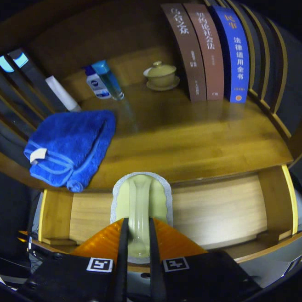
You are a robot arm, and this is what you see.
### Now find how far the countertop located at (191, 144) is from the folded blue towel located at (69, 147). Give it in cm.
21.2 centimetres

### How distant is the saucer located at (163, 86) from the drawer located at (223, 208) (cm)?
35.1 centimetres

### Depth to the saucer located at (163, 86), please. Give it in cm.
34.3 centimetres

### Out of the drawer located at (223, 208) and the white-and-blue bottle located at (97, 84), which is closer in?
the drawer

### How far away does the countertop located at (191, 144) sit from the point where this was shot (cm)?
24.8 centimetres

